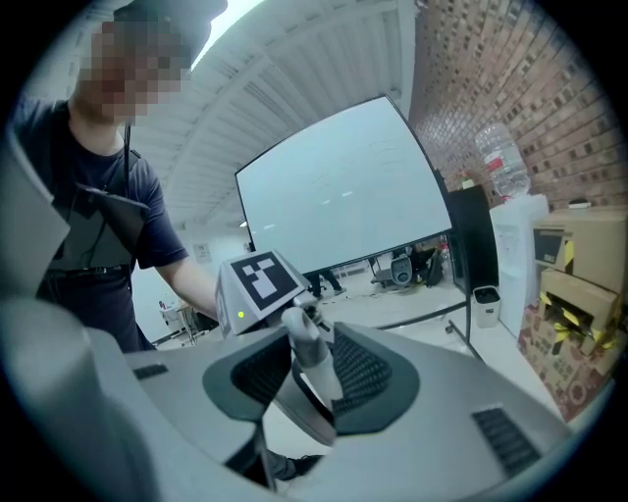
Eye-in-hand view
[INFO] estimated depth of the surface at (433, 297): 1.335m
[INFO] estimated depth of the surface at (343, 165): 0.722m
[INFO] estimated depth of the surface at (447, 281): 1.447m
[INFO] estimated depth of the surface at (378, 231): 0.704m
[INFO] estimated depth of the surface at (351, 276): 3.339m
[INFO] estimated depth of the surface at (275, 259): 0.161m
